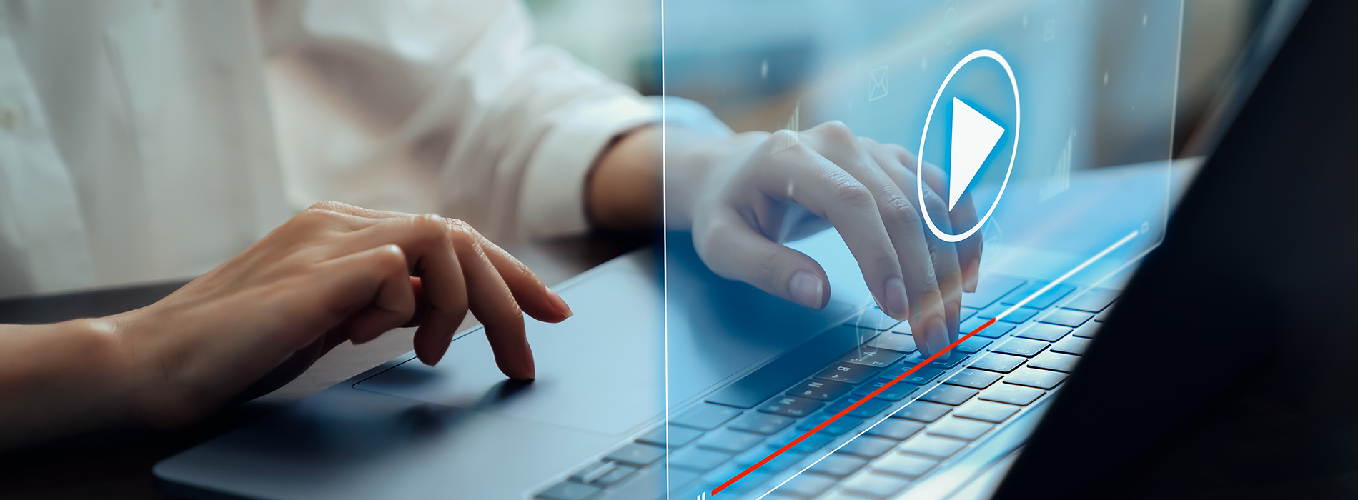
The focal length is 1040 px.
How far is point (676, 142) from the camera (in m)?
0.42
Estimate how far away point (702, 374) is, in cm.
42.6
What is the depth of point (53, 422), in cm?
56.2
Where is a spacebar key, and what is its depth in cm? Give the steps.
Pixel: (787, 368)
Endpoints: (707, 401), (855, 333)
Span in the image = √((855 − 707)² + (401 − 333)²) = 163 px
Physical span ≈ 7.0 cm
Distance = focal length × physical span / span in the image = 1040 × 7.0 / 163 = 44.7 cm
